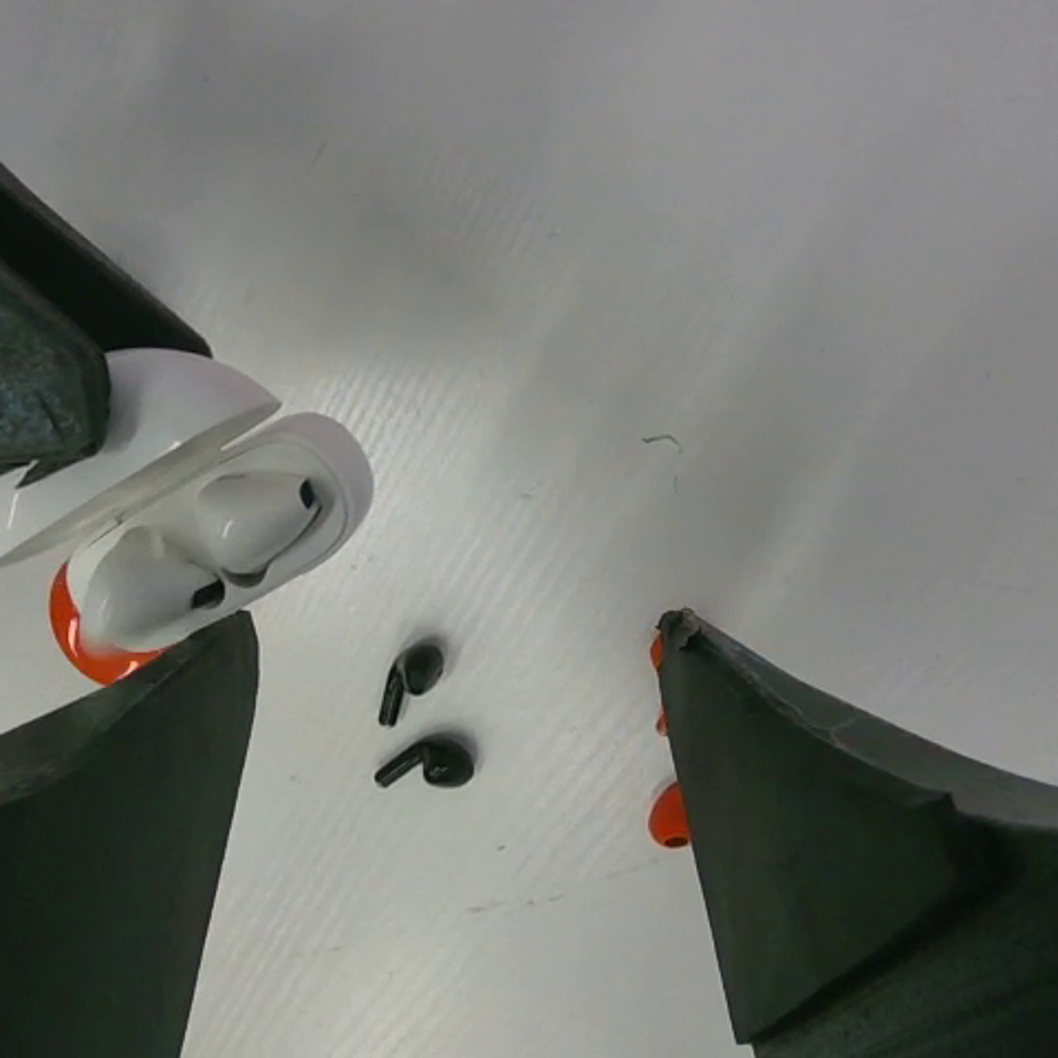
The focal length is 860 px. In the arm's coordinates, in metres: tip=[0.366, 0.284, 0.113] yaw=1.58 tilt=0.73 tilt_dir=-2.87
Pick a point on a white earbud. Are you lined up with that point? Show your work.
White earbud: pixel (254, 516)
Going straight down, the gripper lands at: (536, 525)
Gap right in the picture ≈ -0.018 m
Gap up in the picture ≈ 0.026 m
Picture right, in the arm's axes = (cos(yaw), sin(yaw)) = (cos(1.58), sin(1.58)) = (-0.009, 1.000)
Picture up, in the arm's axes = (-sin(yaw), cos(yaw)) = (-1.000, -0.009)
Move = gap right · picture right + gap up · picture up = -0.018 · (-0.009, 1.000) + 0.026 · (-1.000, -0.009) = (-0.026, -0.018) m
New position = tip + move = (0.366, 0.284) + (-0.026, -0.018) = (0.340, 0.266) m
Length of the move = √((-0.026)² + (-0.018)²) = 0.032 m
Lined up (within 0.02 m)? 0.032 ≥ 0.02, so no
